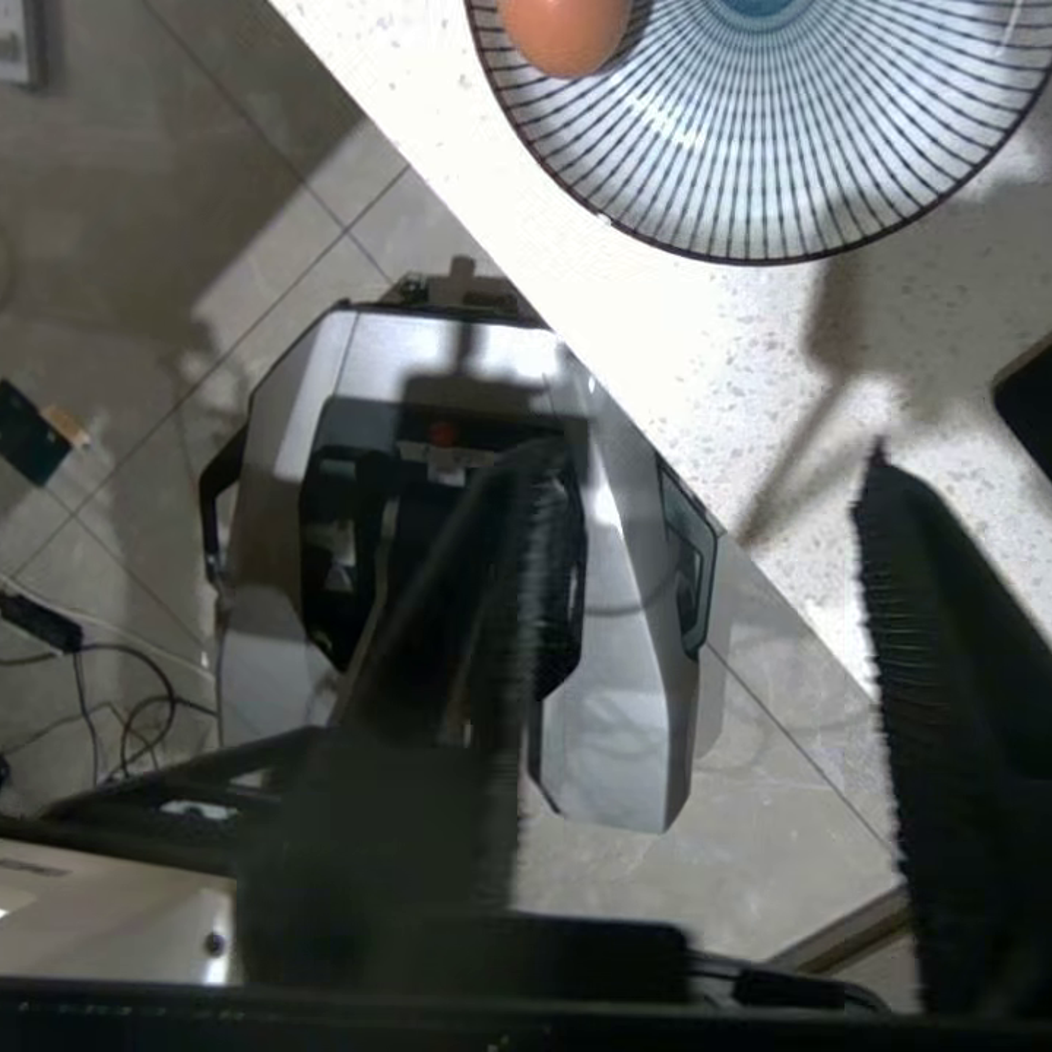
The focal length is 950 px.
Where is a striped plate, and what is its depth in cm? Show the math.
Location: (782, 122)
Edge pixels: (517, 132), (1011, 132)
Apparent size = 1011 - 517 = 494 px
Physical size ≈ 14.8 cm
Distance = focal length × physical size / apparent size = 950 × 14.8 / 494 = 28.5 cm
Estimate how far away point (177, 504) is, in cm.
130.7
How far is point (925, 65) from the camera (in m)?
0.28
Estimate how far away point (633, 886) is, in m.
1.37
